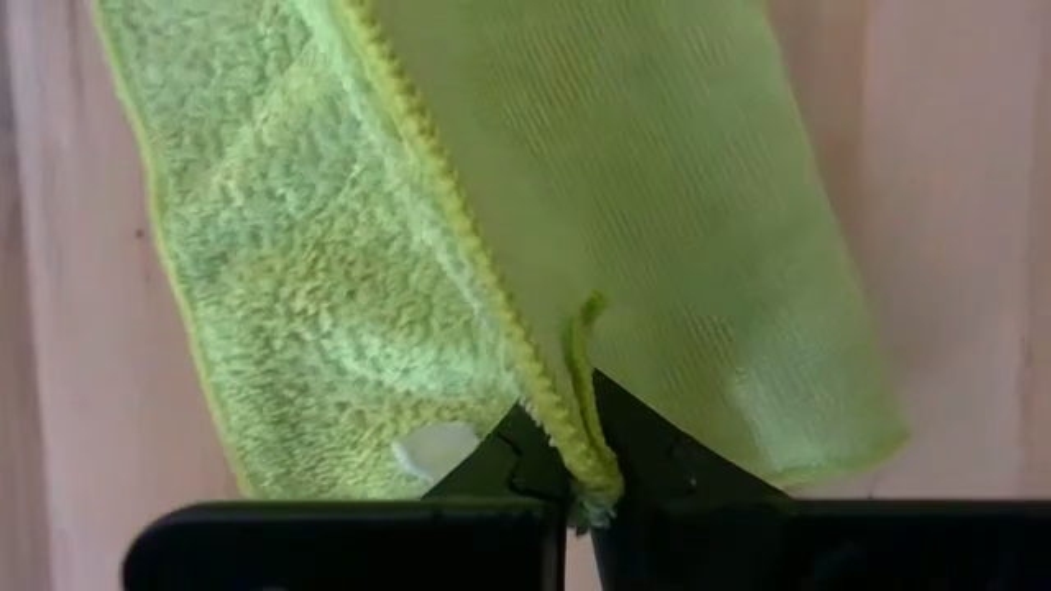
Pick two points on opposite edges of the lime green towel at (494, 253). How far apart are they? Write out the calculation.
Actual span ≈ 17.6 cm
Opposite edges: (161, 253), (843, 253)
Apparent span = 843 − 161 = 682 px
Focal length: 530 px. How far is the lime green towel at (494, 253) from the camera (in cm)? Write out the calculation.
Depth = focal length × actual span / apparent span = 530 × 17.6 / 682 = 13.7 cm
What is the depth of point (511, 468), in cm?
6.4
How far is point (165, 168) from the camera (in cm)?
13.6
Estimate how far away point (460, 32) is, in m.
0.129
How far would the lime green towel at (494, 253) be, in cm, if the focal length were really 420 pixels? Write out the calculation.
Depth = focal length × actual span / apparent span = 420 × 17.6 / 682 = 10.8 cm
